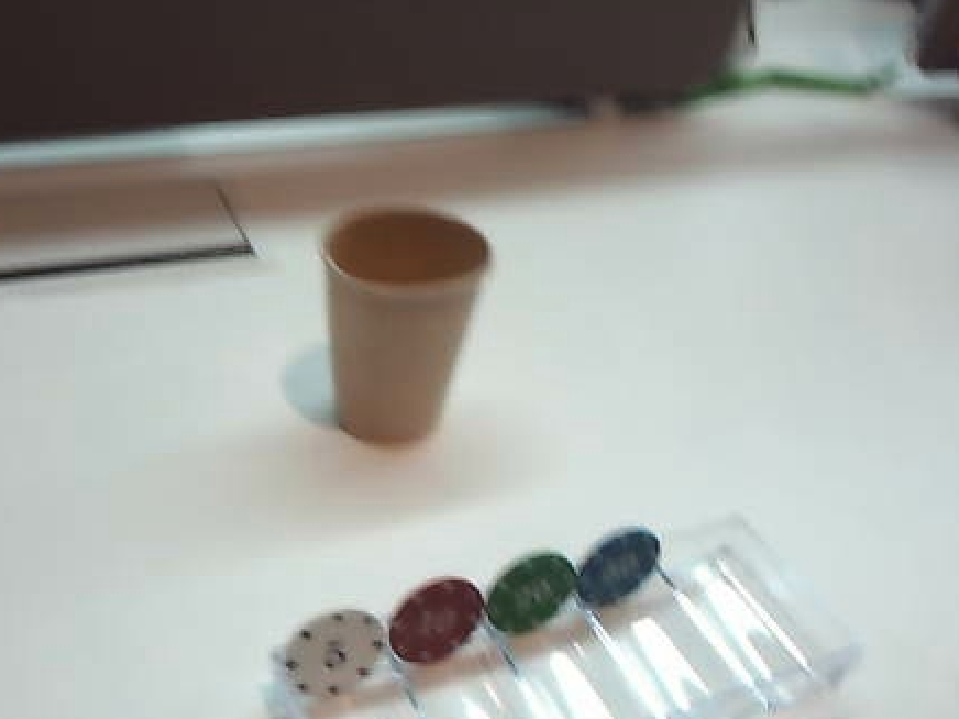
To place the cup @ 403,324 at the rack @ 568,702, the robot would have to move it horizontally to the right in the image.
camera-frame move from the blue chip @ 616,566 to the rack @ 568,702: 1 inch to the left, 2 inches down and 1 inch back
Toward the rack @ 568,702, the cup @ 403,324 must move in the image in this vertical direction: down.
